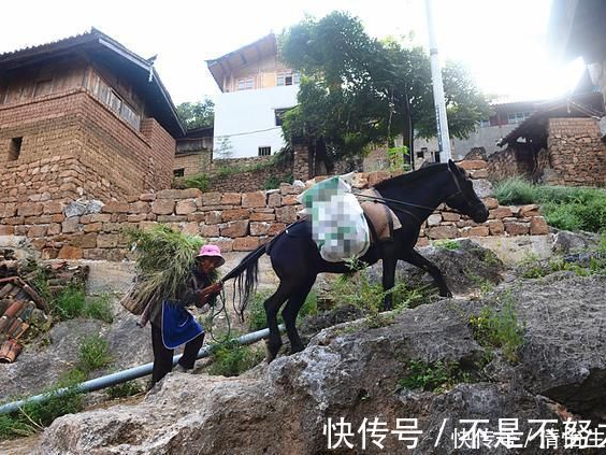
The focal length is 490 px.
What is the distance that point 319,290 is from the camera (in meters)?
6.60

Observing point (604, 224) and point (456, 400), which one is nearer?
point (456, 400)

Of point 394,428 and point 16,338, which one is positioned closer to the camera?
point 394,428

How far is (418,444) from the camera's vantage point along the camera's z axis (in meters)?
2.24

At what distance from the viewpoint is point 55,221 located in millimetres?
9473

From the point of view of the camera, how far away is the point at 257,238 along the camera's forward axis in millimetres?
8858

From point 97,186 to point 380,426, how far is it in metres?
11.4

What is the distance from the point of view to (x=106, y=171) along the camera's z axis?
1276 centimetres

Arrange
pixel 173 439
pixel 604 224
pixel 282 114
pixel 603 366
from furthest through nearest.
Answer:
1. pixel 282 114
2. pixel 604 224
3. pixel 173 439
4. pixel 603 366

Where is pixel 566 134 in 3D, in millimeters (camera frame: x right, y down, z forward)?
(9487, -3327, 18046)

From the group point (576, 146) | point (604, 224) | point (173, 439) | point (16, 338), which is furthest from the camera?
point (576, 146)

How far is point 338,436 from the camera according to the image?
8.20 ft

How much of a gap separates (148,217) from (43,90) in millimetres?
6274

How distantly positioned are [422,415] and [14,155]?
1319 cm

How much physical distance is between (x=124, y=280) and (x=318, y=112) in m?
13.0

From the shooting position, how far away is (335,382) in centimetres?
268

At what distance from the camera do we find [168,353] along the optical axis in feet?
14.3

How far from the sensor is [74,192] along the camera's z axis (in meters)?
11.3

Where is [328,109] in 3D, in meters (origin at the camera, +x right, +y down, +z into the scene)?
(0.97, -4.55, 19.06)

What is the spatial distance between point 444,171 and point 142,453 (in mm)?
3950

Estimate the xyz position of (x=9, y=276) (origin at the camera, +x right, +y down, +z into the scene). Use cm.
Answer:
(-418, 70, 694)

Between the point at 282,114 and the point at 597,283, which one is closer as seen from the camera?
the point at 597,283

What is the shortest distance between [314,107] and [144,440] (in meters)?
17.7
